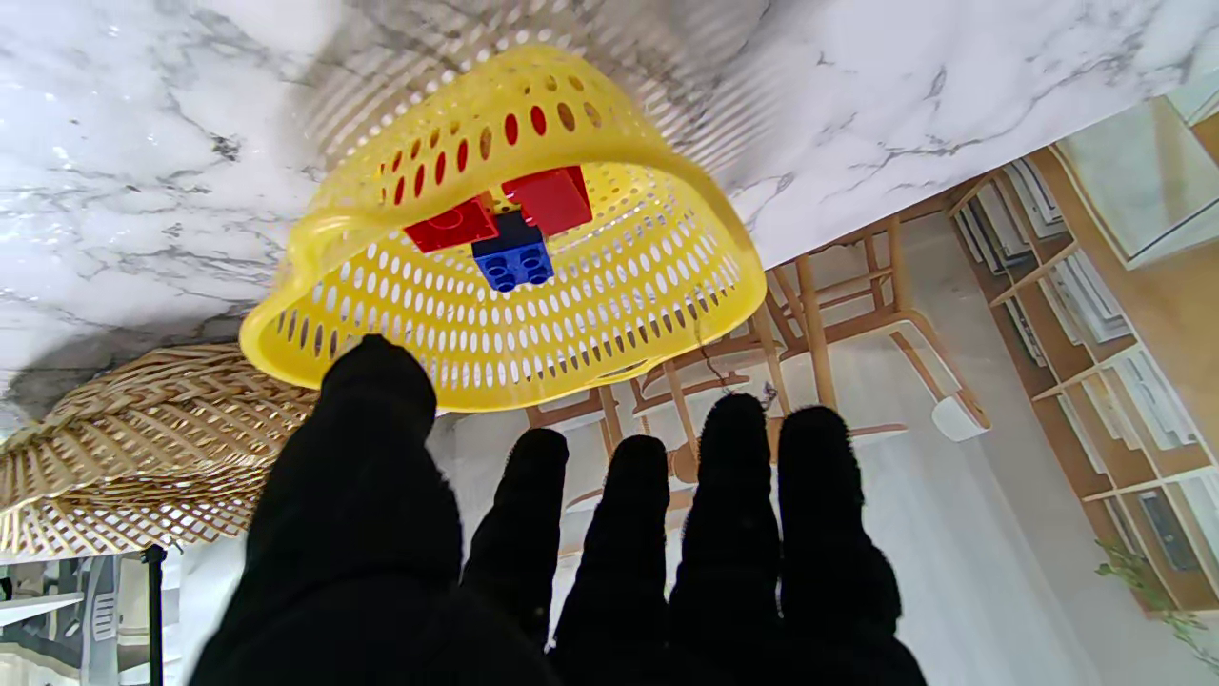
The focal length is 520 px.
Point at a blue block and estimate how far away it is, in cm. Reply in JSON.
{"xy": [511, 259], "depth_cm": 23.0}
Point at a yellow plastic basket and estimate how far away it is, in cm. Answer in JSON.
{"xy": [609, 314], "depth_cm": 26.6}
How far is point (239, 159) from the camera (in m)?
0.18
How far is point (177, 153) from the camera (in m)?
0.17
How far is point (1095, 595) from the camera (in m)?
0.49
